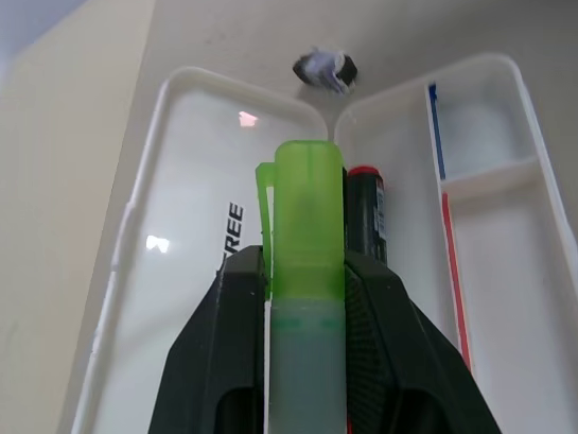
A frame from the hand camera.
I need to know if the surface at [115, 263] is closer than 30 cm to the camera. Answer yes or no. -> yes
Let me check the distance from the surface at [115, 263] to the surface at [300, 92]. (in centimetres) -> roughly 17.5 cm
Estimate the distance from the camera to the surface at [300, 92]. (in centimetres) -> roughly 28.2 cm
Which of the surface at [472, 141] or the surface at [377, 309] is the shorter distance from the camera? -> the surface at [377, 309]
